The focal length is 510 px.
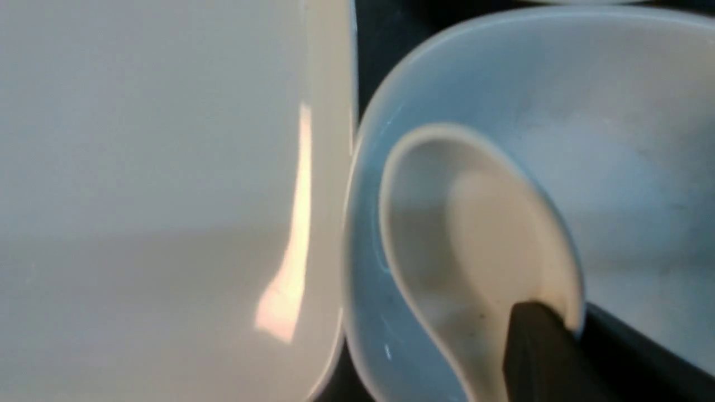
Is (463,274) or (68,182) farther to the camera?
(68,182)

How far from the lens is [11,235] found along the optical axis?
0.184 meters

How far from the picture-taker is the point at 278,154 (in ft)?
0.550

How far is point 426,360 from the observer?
16.7 cm

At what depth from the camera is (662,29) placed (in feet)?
0.482

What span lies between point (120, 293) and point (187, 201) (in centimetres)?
4.4

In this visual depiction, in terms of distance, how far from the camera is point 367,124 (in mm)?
149

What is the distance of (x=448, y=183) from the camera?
140mm

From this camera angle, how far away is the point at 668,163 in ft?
0.526

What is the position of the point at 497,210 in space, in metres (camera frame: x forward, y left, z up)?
(0.133, -0.034, 0.000)

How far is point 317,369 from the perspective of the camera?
6.73 inches

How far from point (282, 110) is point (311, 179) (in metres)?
0.024

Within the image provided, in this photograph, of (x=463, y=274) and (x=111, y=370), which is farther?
(x=111, y=370)

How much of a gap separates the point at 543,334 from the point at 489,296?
4.2 cm

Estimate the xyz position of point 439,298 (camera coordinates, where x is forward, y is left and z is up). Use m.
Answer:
(0.142, -0.020, -0.025)

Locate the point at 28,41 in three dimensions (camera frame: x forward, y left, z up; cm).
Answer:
(16.8, 11.3, 5.6)

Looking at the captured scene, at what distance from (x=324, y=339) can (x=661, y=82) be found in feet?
0.436

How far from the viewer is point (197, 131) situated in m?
0.169

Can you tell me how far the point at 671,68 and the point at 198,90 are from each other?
14.7 cm

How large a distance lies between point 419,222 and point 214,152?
75 mm

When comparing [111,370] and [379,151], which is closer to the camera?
[379,151]
